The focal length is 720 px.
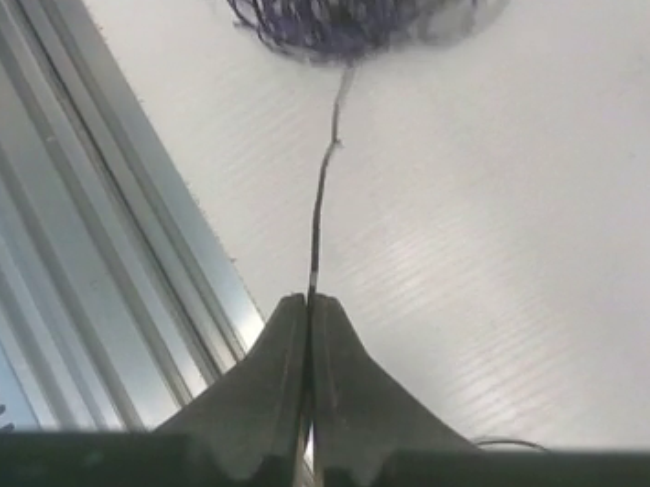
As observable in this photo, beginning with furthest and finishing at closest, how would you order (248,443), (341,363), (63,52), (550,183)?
(63,52) > (550,183) > (341,363) > (248,443)

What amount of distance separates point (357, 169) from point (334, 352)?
26.4 centimetres

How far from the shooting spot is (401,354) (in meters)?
0.354

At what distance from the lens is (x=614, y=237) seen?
1.151 ft

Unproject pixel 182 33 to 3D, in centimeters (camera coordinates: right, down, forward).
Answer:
(-7.7, -11.5, 38.7)

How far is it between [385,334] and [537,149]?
12.0cm

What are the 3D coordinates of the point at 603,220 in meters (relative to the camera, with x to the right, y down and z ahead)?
(0.137, -0.012, 0.352)

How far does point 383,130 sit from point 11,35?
0.717ft

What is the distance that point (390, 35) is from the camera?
1.227 ft

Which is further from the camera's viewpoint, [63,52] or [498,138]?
[63,52]

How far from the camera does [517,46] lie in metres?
0.367

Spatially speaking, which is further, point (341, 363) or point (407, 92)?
point (407, 92)

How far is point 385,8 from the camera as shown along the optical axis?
36.2 centimetres

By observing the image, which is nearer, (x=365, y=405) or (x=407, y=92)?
(x=365, y=405)

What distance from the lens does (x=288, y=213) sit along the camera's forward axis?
36.9 cm

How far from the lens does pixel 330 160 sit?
37.0 centimetres

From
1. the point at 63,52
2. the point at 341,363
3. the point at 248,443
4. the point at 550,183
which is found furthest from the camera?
the point at 63,52

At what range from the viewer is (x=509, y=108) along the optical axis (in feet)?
1.193

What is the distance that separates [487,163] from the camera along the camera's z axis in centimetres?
36.1

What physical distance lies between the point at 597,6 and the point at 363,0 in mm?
121

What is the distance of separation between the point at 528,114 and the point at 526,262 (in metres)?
0.075

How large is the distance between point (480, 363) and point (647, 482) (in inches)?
12.86

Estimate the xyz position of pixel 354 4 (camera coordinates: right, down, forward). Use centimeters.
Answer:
(1.6, -12.2, 36.1)
